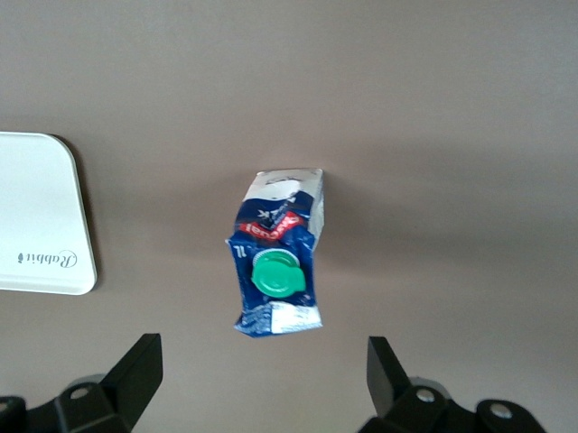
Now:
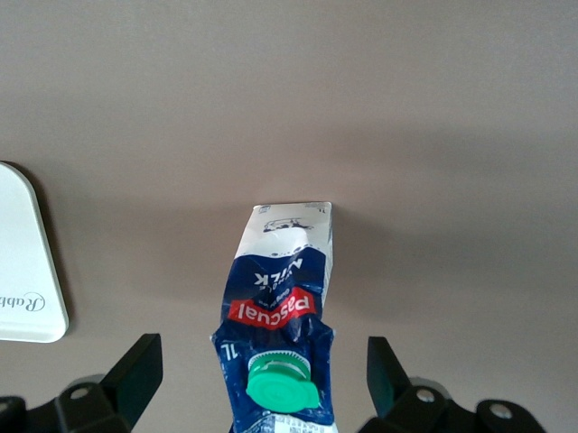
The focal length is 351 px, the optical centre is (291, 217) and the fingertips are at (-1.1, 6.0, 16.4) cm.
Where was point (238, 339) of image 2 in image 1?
[246, 241]
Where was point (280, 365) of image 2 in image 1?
[277, 258]
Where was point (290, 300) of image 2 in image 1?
[284, 220]
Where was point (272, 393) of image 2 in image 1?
[270, 280]
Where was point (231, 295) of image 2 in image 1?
[241, 220]
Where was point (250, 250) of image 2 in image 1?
[255, 195]
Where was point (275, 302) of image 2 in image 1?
[273, 225]
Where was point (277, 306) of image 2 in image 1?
[275, 226]
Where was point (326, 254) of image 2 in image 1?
[314, 198]
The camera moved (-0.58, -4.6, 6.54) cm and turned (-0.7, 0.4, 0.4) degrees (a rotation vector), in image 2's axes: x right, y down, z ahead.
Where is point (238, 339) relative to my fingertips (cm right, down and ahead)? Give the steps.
Same point in image 1: (246, 241)
Lens distortion: small
Without the rotation = (246, 241) rotated by (0.7, -0.4, -0.4) degrees = (244, 237)
Parallax in y = 237 − 339 = -102 px
Pixels from centre = 237 − 217 = 20 px
Depth = (focal length × move down − pixels from centre × move ahead) / parallax = (351 × (-4.6) − 20 × 6.54) / (-102) = (-1614.6 − 130.8) / (-102) = -1745.4 / (-102) = 17.1 cm
Right of the camera = (x − centre x) × depth / focal length = (238 − 291) × 17.1 / 351 = -2.6 cm
Down from the camera = (y − centre y) × depth / focal length = (339 − 217) × 17.1 / 351 = 5.9 cm
Offset = (right, down, depth) − fingertips = (-2.6, 5.9, 17.1) − (-1.1, 6.0, 16.4) = (-1.5, -0.1, 0.7) cm
If I closed now, would that point be between the fingertips? maybe
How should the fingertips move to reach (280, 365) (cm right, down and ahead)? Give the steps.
Same point in image 1: (277, 258)
Lens distortion: small
Without the rotation = (277, 258) rotated by (0.7, -0.4, -0.4) degrees = (275, 254)
Parallax in y = 254 − 365 = -111 px
Pixels from centre = 254 − 217 = 37 px
Depth = (focal length × move down − pixels from centre × move ahead) / parallax = (351 × (-4.6) − 37 × 6.54) / (-111) = (-1614.6 − 241.98) / (-111) = -1856.58 / (-111) = 16.7 cm
Right of the camera = (x − centre x) × depth / focal length = (280 − 291) × 16.7 / 351 = -0.5 cm
Down from the camera = (y − centre y) × depth / focal length = (365 − 217) × 16.7 / 351 = 7.0 cm
Offset = (right, down, depth) − fingertips = (-0.5, 7.0, 16.7) − (-1.1, 6.0, 16.4) = (0.6, 1.0, 0.3) cm
If I closed now, would that point be between the fingertips? maybe
